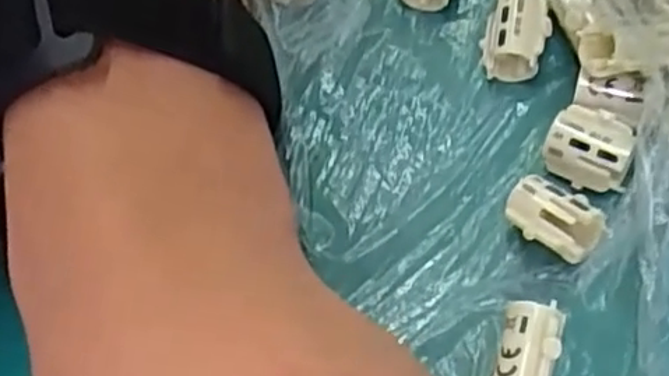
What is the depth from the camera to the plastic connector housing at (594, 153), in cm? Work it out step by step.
Opposite edges: (546, 135), (631, 163)
Real size across the view ≈ 2.3 cm
Apparent size = √((631 − 546)² + (163 − 135)²) = 89 px
Focal length ≈ 810 px
Depth = focal length × real size ÷ apparent size = 810 × 2.3 ÷ 89 = 20.9 cm
